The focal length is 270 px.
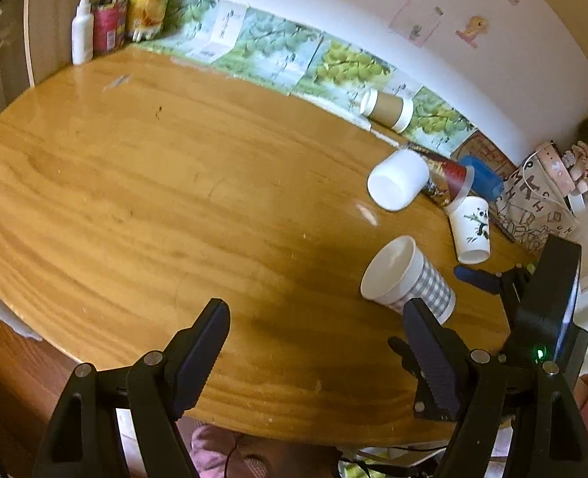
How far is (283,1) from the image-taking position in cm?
33.0

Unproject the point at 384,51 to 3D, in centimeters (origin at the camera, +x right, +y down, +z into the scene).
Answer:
(15.3, -33.1, 37.3)

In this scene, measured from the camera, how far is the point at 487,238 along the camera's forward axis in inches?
12.23

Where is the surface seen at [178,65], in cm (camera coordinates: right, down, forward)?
(-19.4, -27.8, 34.4)

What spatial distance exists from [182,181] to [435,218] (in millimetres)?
352

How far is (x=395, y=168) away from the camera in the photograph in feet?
1.00

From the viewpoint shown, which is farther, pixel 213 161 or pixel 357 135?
pixel 357 135

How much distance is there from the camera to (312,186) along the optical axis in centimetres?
30.9

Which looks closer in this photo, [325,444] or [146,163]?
[325,444]

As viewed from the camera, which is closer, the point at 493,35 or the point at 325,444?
the point at 325,444

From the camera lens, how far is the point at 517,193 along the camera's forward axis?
17.00 inches

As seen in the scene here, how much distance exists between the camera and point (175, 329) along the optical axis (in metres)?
0.19

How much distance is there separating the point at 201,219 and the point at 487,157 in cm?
59.3

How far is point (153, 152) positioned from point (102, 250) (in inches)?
4.79

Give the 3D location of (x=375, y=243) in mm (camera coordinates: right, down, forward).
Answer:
(94, 5, 301)

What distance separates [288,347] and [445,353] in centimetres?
16.0

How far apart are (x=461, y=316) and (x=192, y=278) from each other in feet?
1.05

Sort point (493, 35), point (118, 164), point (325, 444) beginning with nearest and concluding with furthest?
point (325, 444)
point (118, 164)
point (493, 35)

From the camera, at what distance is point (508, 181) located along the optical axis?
470 millimetres

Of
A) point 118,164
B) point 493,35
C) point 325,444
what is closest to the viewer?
point 325,444

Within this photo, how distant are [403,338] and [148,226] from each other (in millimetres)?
272

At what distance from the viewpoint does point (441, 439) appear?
202 millimetres

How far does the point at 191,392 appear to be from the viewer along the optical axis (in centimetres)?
7.2
